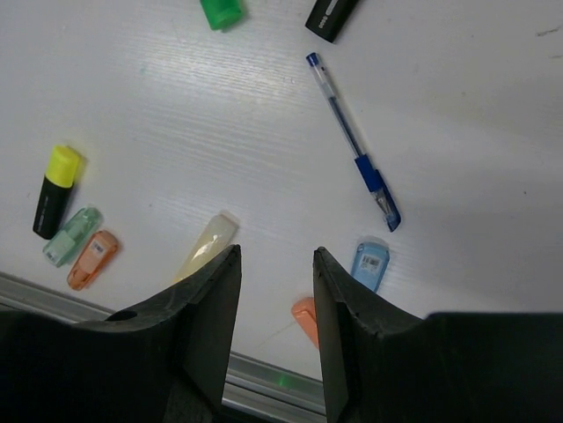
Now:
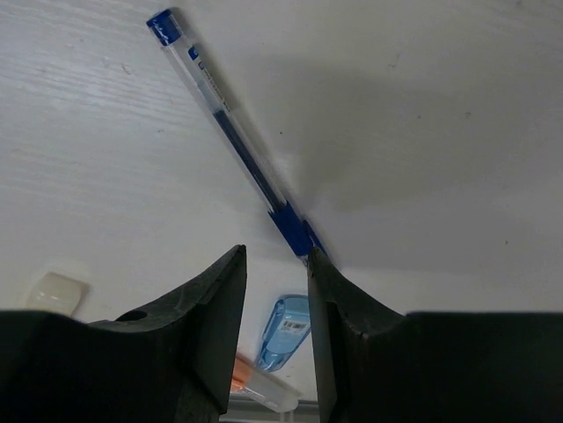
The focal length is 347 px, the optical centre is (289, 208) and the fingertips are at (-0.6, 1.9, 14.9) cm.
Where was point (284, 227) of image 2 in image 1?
[364, 170]
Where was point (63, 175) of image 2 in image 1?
[249, 141]
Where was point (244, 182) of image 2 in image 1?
[341, 141]
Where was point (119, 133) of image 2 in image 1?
[282, 115]
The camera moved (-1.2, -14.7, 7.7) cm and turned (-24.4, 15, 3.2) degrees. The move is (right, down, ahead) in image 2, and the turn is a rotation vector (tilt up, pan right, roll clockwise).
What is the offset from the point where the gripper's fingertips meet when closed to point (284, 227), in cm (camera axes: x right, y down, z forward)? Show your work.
In image 1: (364, 170)
Lens distortion: small
With the camera's turn undone = (364, 170) rotated by (24.4, -15, -3.2) degrees = (268, 2)
Disparity in y = 2 − 227 = -225 px
Pixels from centre = 2 − 208 = -206 px
Depth = (focal length × move down − pixels from centre × move ahead) ÷ disparity = (347 × (-14.7) − (-206) × 7.7) ÷ (-225) = (-5100.9 − (-1586.2)) ÷ (-225) = -3514.7 ÷ (-225) = 15.6 cm
Right of the camera = (x − centre x) × depth ÷ focal length = (284 − 289) × 15.6 ÷ 347 = -0.2 cm
Down from the camera = (y − centre y) × depth ÷ focal length = (227 − 208) × 15.6 ÷ 347 = 0.9 cm
From the fingertips = (right, down, depth) − fingertips = (-0.2, 0.9, 15.6) − (-0.6, 1.9, 14.9) = (0.4, -1.0, 0.7) cm
Would the fingertips close on that exact spot? maybe
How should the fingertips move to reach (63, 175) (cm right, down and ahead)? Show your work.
In image 1: (249, 141)
Lens distortion: small
With the camera's turn undone = (249, 141) rotated by (24.4, -15, -3.2) degrees = (121, -46)
Disparity in y = -46 − 175 = -221 px
Pixels from centre = -46 − 208 = -254 px
Depth = (focal length × move down − pixels from centre × move ahead) ÷ disparity = (347 × (-14.7) − (-254) × 7.7) ÷ (-221) = (-5100.9 − (-1955.8)) ÷ (-221) = -3145.1 ÷ (-221) = 14.2 cm
Right of the camera ≈ -9.4 cm
Down from the camera ≈ -1.4 cm
From the fingertips = (right, down, depth) − fingertips = (-9.4, -1.4, 14.2) − (-0.6, 1.9, 14.9) = (-8.8, -3.3, -0.7) cm
Would the fingertips close on that exact spot? no
